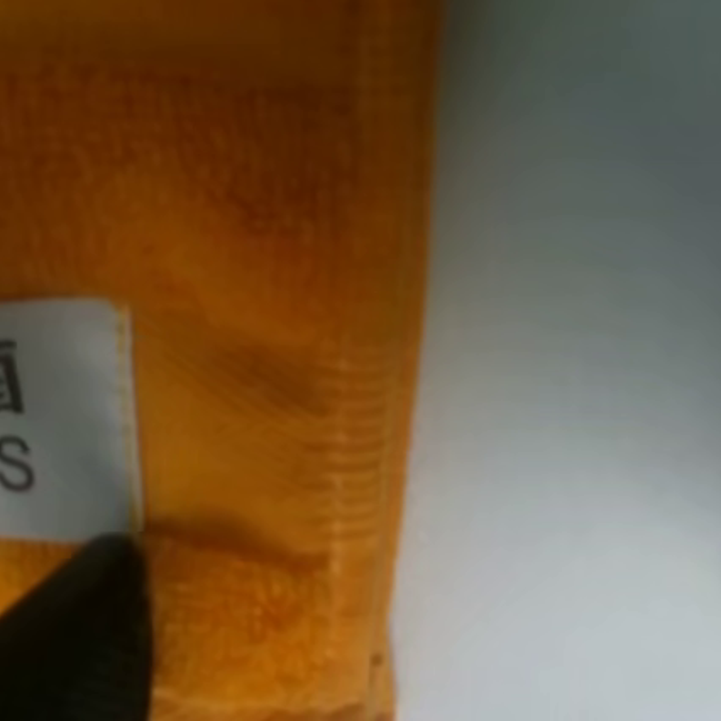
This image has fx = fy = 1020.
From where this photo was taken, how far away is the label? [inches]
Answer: 4.3 inches
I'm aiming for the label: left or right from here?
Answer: left
